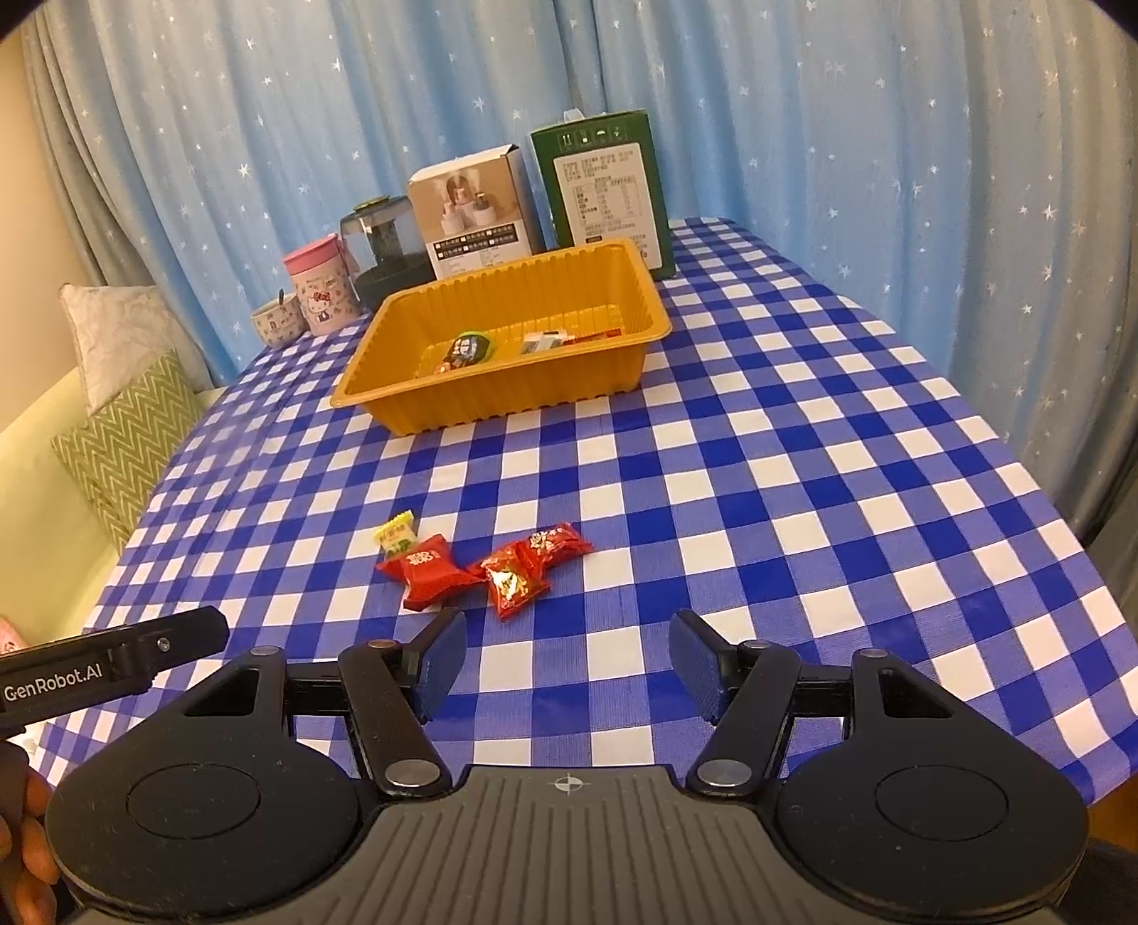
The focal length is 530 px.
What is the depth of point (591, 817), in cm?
5.0
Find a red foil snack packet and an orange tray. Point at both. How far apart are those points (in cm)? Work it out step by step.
Red foil snack packet: pixel (511, 579), depth ≈ 28.5 cm
Orange tray: pixel (594, 287), depth ≈ 52.5 cm
Offset in the image plane ≈ 26.7 cm
Depth offset = 52.5 − 28.5 = 24.0 cm
Total distance = √(offset in the image plane² + depth offset²) = √(26.7² + 24.0²) = 35.9 cm
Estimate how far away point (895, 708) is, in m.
0.07
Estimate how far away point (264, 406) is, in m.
0.58
